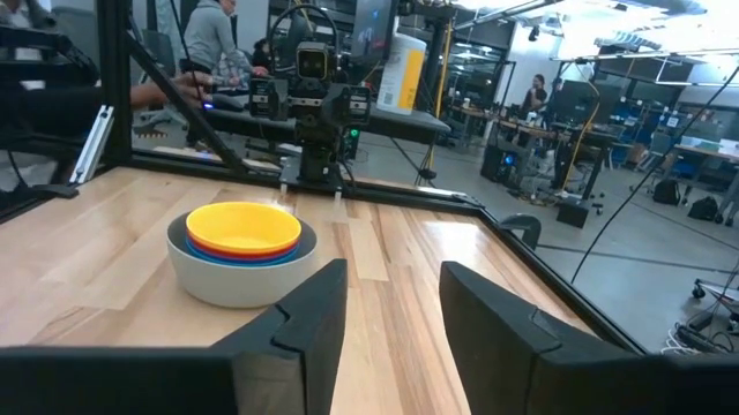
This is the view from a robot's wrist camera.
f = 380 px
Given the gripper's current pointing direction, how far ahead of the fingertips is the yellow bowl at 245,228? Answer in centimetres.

29.9

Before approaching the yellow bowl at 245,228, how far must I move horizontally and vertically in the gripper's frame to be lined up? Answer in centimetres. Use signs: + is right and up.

[-15.0, -11.6]

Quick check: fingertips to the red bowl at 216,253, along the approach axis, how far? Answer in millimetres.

216

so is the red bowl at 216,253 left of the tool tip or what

yes

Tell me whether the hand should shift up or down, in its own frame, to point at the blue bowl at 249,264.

down

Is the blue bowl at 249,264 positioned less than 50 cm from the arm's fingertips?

yes

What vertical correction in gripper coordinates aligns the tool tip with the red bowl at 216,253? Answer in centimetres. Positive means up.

-10.4

